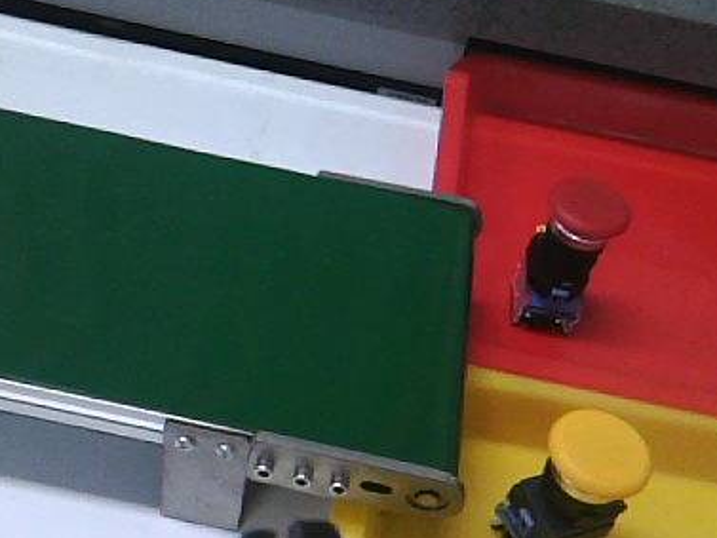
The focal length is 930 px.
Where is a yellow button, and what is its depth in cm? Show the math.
Position in the image: (600, 453)
Endpoints: (584, 409), (614, 499)
Size in pixels = sqrt((614 - 584)^2 + (499 - 409)^2) = 95 px
Real size: about 3.6 cm
Depth = focal length * real size / size in pixels = 930 * 3.6 / 95 = 35.2 cm
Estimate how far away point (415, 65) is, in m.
0.59
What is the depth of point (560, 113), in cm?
58.2
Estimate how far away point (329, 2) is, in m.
0.55
